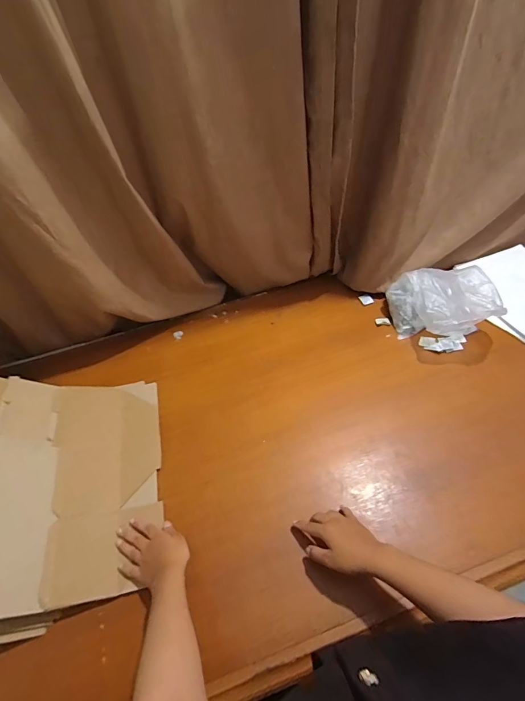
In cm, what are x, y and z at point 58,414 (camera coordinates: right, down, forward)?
(-41.8, 13.0, 73.5)

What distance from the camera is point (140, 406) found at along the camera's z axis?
781mm

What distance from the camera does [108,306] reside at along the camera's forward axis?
786mm

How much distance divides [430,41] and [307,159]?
0.817 ft

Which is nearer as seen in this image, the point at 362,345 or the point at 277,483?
the point at 277,483

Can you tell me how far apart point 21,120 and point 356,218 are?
0.672m

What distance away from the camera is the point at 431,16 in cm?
52.8

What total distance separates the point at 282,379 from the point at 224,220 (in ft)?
1.226

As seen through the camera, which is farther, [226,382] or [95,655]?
[226,382]

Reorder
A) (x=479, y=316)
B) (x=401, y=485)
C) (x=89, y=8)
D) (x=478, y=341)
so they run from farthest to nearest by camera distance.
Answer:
(x=478, y=341) → (x=479, y=316) → (x=401, y=485) → (x=89, y=8)

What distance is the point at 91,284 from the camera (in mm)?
729

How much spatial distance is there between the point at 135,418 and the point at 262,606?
423mm

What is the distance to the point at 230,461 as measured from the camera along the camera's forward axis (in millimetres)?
718

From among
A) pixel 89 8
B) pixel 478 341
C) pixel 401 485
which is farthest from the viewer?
pixel 478 341

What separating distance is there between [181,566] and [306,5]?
848mm

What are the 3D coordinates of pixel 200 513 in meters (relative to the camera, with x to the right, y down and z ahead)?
(-0.111, 0.291, 0.643)

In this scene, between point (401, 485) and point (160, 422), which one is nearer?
point (401, 485)

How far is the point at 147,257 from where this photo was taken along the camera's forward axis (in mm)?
801

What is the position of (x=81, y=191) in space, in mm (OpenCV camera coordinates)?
(-330, -290, 653)

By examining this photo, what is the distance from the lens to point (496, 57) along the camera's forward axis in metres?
0.619

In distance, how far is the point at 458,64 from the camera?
1.934 feet

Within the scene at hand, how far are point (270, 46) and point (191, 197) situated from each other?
27.5 cm

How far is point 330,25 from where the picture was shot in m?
0.536
